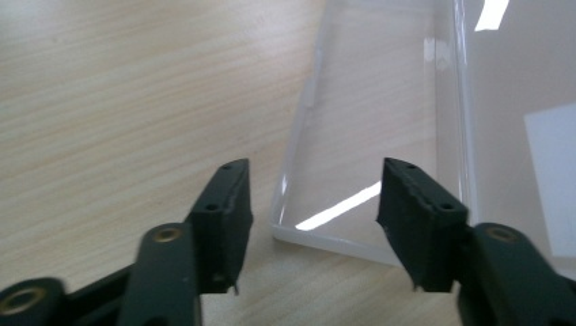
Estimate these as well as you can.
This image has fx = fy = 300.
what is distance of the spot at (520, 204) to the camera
Roughly 129 millimeters from the viewpoint.

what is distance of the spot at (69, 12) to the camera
Roughly 193 millimeters from the viewpoint.

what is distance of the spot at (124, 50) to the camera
Roughly 176 millimeters from the viewpoint.

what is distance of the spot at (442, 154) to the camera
Roughly 142 millimeters from the viewpoint.

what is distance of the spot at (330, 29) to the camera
Roughly 185 millimeters from the viewpoint.

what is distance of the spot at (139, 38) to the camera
Roughly 181 millimeters from the viewpoint.

